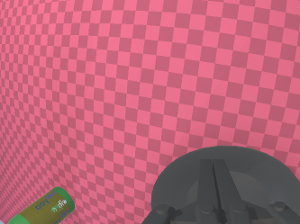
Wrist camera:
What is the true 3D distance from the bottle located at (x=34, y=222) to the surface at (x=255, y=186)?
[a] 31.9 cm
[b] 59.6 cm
a
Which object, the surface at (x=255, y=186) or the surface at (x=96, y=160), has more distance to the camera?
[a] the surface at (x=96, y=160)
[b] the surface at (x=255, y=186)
a
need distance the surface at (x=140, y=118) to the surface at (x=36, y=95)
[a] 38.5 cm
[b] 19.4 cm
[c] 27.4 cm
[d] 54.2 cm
b
